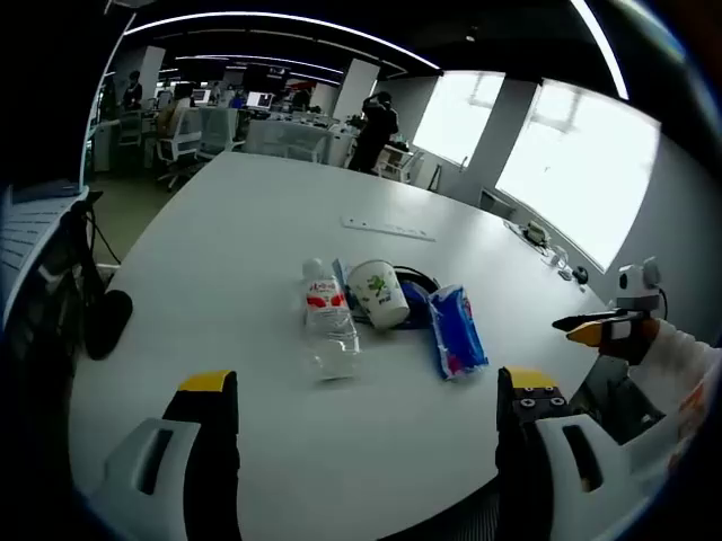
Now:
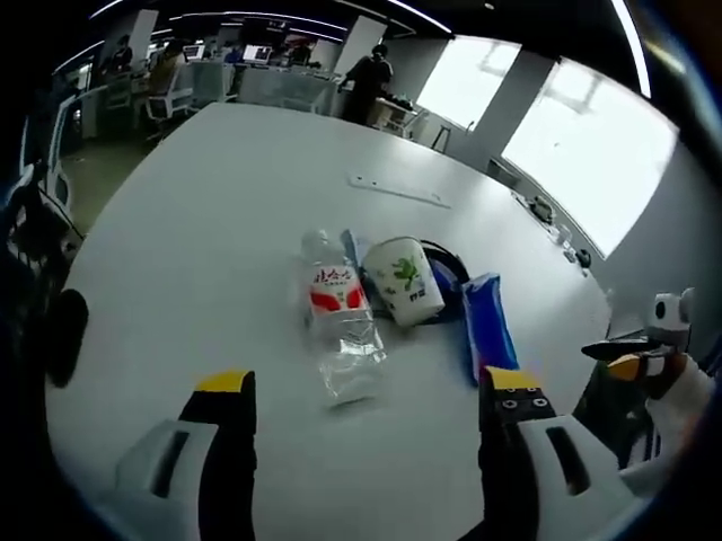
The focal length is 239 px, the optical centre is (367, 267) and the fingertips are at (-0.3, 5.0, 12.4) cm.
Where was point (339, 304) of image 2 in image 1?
[325, 303]
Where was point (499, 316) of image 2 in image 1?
[464, 321]
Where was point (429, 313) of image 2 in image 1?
[399, 318]
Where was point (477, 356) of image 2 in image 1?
[445, 353]
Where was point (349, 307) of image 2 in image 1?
[332, 305]
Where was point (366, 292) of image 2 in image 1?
[350, 304]
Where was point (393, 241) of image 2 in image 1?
[368, 263]
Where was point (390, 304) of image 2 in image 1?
[367, 310]
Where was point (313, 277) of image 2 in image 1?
[308, 288]
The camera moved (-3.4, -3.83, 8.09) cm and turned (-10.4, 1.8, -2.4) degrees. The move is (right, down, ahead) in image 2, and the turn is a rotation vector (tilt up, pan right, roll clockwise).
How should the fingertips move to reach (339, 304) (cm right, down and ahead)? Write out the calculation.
Same point in image 1: (325, 303)
Lens distortion: small
Without the rotation = (325, 303) rotated by (10.4, -1.8, 2.4) degrees = (317, 258)
Shift in y = 258 − 304 = -46 px
Pixels from centre = 258 − 267 = -9 px
Depth = (focal length × move down − pixels from centre × move ahead) ÷ shift = (239 × (-3.83) − (-9) × 8.09) ÷ (-46) = (-915.37 − (-72.81)) ÷ (-46) = -842.56 ÷ (-46) = 18.3 cm
Right of the camera = (x − centre x) × depth ÷ focal length = (339 − 367) × 18.3 ÷ 239 = -2.1 cm
Down from the camera = (y − centre y) × depth ÷ focal length = (304 − 267) × 18.3 ÷ 239 = 2.8 cm
Offset = (right, down, depth) − fingertips = (-2.1, 2.8, 18.3) − (-0.3, 5.0, 12.4) = (-1.8, -2.2, 5.9) cm
Between the fingers? no
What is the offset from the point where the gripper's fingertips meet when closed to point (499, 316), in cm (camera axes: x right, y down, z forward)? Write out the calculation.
Same point in image 1: (464, 321)
Lens distortion: too large to triangulate
Estimated depth ≈ 26.3 cm
Right of the camera ≈ 16.5 cm
Down from the camera ≈ 6.1 cm
Offset = (right, down, depth) − fingertips = (16.5, 6.1, 26.3) − (-0.3, 5.0, 12.4) = (16.8, 1.1, 13.9) cm
Between the fingers? no
